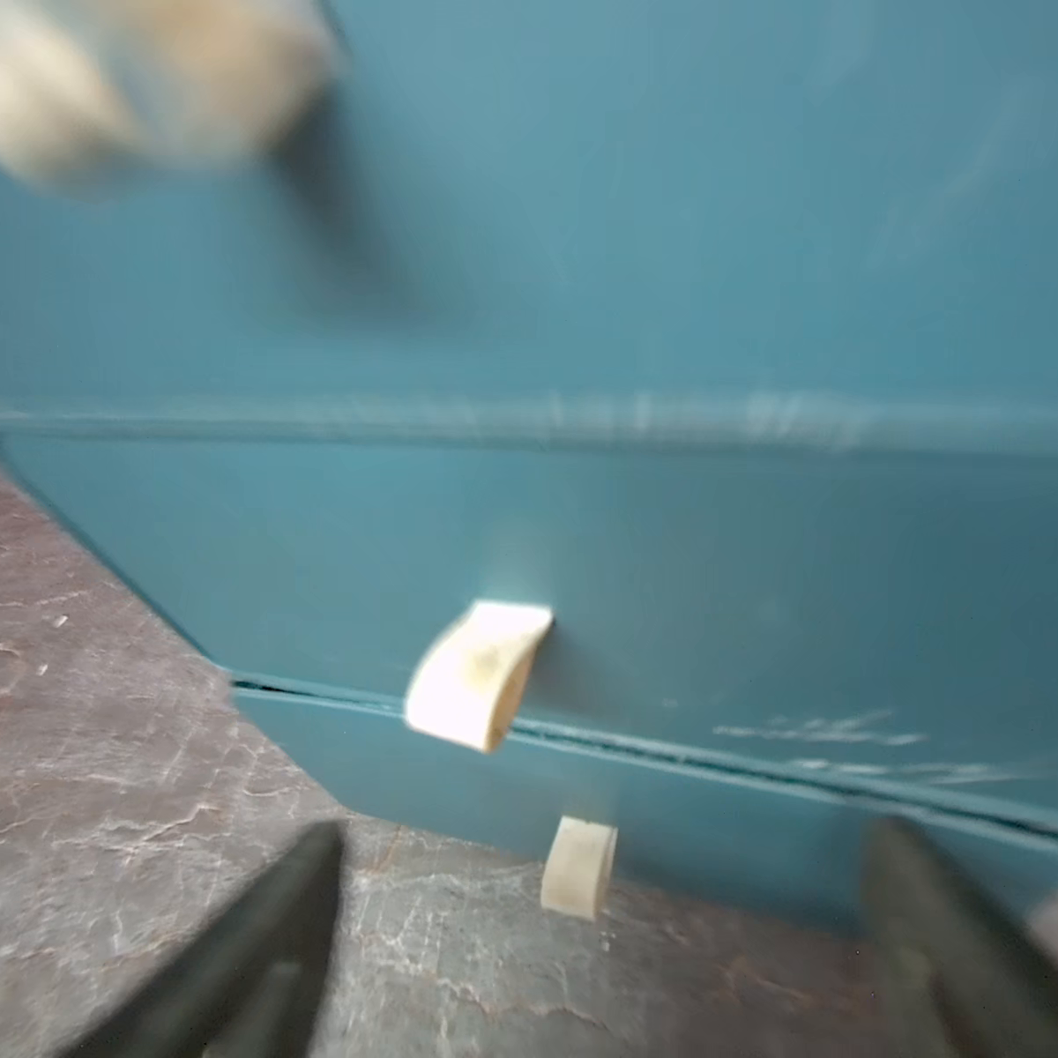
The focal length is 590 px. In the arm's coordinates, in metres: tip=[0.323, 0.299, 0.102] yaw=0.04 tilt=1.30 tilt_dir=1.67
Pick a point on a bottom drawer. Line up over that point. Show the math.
Bottom drawer: at (738, 839)
Where the gripper would land: (668, 994)
Error right in the image ≈ 0.023 m
Error up in the image ≈ 0.016 m
Image right, in the arm's axes = (cos(yaw), sin(yaw)) = (cos(0.04), sin(0.04)) = (0.999, 0.040)
Image up, in the arm's axes = (-sin(yaw), cos(yaw)) = (-0.040, 0.999)
Move = error right * image right + error up * image up = 0.023 * (0.999, 0.040) + 0.016 * (-0.040, 0.999) = (0.022, 0.017) m
Target = tip + move = (0.323, 0.299) + (0.022, 0.017) = (0.345, 0.316) m
Length of the move = sqrt(0.022^2 + 0.017^2) = 0.028 m
Already lined up (within 0.02 m)? 0.028 >= 0.02, so no
